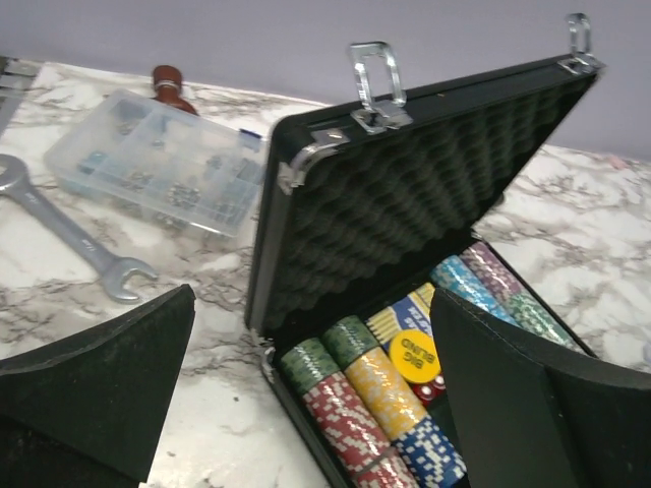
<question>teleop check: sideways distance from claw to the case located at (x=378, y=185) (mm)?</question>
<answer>right by 39</answer>
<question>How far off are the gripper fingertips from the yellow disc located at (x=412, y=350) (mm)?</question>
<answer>241</answer>
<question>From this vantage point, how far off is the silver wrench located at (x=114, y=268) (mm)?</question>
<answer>366</answer>
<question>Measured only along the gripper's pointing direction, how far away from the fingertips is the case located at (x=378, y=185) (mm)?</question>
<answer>116</answer>
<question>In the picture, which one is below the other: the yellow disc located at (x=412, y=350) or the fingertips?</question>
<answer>the yellow disc located at (x=412, y=350)</answer>
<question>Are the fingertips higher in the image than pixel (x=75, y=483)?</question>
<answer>yes</answer>
